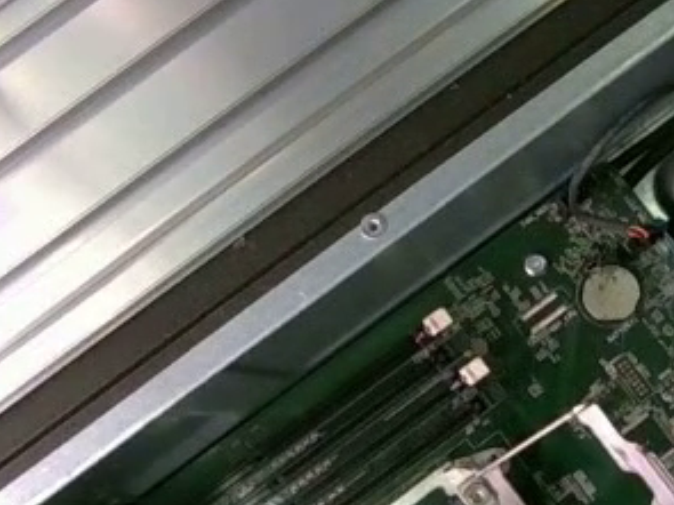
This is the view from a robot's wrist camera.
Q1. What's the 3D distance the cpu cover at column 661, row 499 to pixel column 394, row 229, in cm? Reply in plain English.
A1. approx 17.9 cm

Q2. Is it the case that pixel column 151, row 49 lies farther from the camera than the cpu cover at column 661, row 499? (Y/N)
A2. Y.

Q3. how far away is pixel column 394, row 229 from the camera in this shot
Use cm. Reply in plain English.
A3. 17.3 cm.

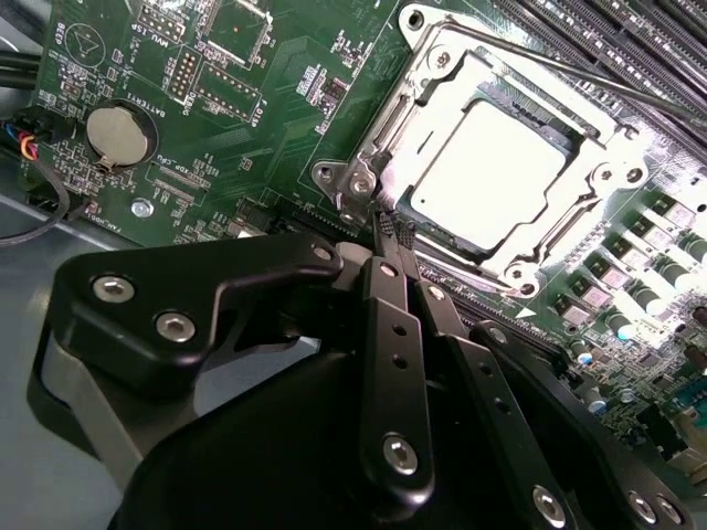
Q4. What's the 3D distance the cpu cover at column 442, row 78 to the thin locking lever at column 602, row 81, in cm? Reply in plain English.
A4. approx 5.2 cm

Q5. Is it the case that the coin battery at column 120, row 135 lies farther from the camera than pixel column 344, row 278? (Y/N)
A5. Y.

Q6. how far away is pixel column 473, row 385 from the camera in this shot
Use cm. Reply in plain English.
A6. 8.7 cm.

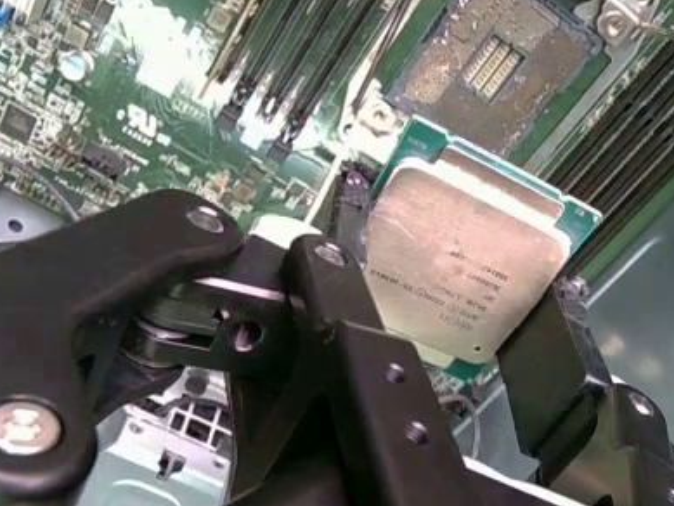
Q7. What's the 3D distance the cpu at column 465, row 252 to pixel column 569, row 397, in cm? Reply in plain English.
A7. approx 3.7 cm

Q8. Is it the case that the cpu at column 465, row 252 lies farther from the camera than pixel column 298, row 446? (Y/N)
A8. Y.

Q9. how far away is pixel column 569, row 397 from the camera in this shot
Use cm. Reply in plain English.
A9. 12.5 cm.

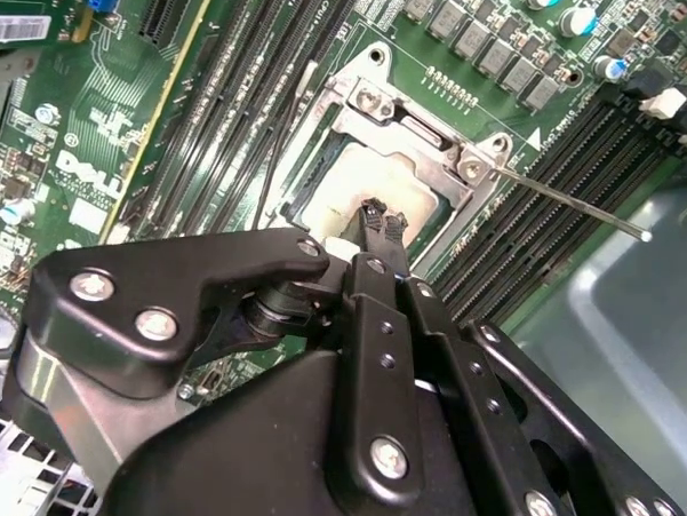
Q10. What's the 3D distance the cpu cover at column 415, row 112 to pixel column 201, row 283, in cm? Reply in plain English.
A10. approx 10.6 cm

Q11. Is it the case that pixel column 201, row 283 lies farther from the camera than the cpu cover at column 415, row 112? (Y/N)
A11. N.

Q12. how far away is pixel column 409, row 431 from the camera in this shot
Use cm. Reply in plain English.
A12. 7.1 cm.

